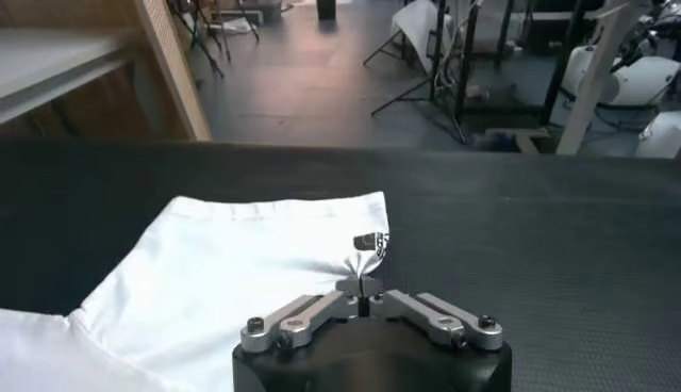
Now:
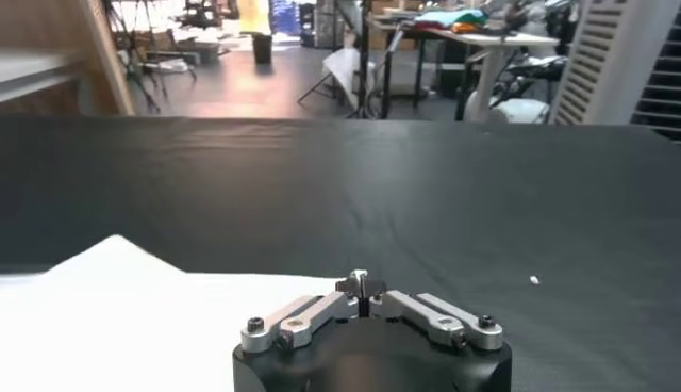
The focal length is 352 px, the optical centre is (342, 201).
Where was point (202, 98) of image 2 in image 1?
[265, 61]
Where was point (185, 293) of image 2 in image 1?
out of view
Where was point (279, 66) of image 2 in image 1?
[344, 22]
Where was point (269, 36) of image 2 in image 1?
out of view
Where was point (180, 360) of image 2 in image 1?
out of view
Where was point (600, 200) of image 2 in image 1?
out of view
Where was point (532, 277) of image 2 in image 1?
out of view
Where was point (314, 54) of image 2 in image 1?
[382, 7]
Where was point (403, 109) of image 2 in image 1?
[483, 70]
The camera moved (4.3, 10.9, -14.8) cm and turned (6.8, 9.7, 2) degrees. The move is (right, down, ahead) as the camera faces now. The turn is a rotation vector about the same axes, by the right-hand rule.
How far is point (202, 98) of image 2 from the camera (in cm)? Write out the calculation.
Same point in image 1: (265, 61)
Lens distortion: small
With the camera's turn undone = (265, 61) rotated by (-6.8, -9.7, -2) degrees = (200, 105)
Parallax in y = 105 - 98 = 7 px, too small to triangulate
Estimated depth ≈ 332.6 cm
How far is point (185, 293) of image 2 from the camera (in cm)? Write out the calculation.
Same point in image 1: out of view, so can't triangulate
Estimated depth ≈ 22.4 cm
